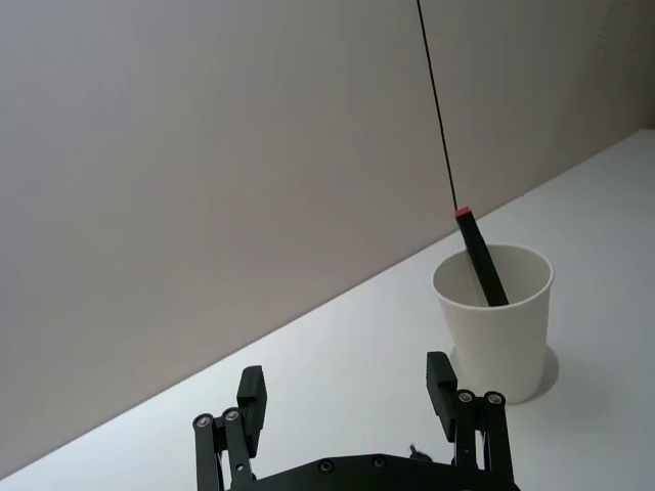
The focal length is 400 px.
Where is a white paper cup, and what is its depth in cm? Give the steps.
Position in the image: (498, 340)
Edge pixels: (445, 317), (546, 327)
Span in pixels = sqrt((546 - 445)^2 + (327 - 317)^2) = 101 px
Actual span: about 7.3 cm
Depth = focal length * actual span / span in pixels = 400 * 7.3 / 101 = 28.9 cm
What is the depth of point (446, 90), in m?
0.530
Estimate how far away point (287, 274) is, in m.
0.506
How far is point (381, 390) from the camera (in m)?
0.380
